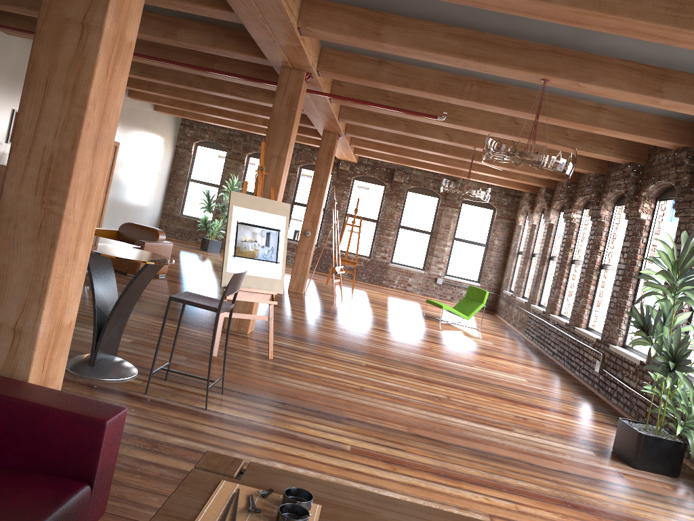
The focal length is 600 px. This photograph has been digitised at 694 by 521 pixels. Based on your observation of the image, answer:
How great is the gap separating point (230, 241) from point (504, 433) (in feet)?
10.1

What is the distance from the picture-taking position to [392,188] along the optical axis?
15.9 metres

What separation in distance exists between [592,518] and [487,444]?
1110 mm

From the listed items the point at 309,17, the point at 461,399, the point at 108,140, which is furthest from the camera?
the point at 461,399

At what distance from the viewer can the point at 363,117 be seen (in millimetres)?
9724

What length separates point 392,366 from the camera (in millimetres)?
6916

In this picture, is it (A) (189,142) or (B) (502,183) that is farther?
(A) (189,142)

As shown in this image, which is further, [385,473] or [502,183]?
[502,183]

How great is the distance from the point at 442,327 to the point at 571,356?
7.99ft

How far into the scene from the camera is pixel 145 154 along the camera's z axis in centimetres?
1456

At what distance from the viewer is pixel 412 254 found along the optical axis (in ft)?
52.9

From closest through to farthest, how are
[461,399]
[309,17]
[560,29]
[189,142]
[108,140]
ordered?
[108,140]
[560,29]
[309,17]
[461,399]
[189,142]

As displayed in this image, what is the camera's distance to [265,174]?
244 inches

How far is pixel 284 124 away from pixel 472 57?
2.43m

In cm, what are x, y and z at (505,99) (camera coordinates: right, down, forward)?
(177, -148, 668)

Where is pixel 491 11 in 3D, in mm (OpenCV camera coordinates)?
(1146, -1756, 4779)

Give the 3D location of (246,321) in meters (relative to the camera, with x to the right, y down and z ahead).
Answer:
(-1.15, 1.02, 6.88)

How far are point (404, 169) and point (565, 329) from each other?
7173 mm

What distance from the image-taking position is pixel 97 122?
8.41ft

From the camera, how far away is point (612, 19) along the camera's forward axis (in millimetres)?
3795

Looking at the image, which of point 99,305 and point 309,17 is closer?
point 99,305

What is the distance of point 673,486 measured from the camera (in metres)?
4.86

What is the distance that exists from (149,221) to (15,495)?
47.0ft
